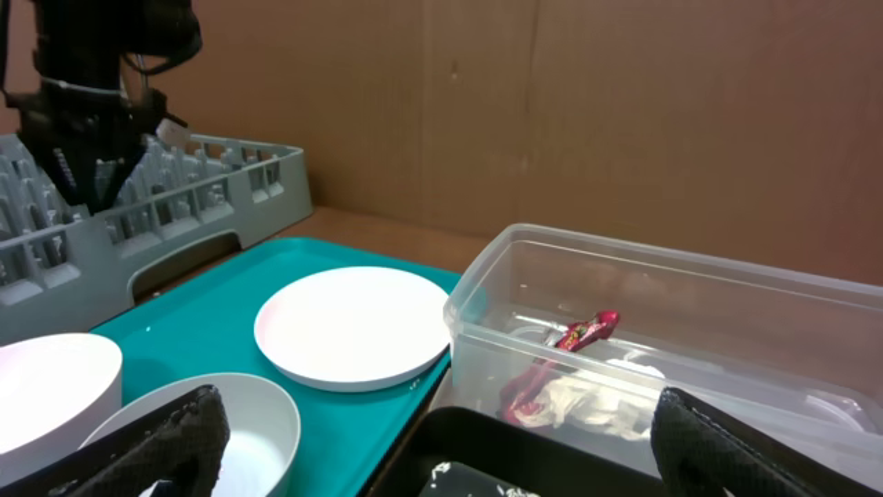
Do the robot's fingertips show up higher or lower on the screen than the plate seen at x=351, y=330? Lower
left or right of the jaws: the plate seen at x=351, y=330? left
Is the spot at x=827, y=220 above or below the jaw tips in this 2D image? Above
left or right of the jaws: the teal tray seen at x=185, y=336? left
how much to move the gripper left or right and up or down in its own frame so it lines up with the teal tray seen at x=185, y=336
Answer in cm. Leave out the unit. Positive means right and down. [-23.6, 17.6]
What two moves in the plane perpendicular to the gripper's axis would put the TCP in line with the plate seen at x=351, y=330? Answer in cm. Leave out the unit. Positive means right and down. [-8.3, 17.5]
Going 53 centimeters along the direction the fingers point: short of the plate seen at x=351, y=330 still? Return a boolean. False
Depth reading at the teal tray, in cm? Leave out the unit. 41.4
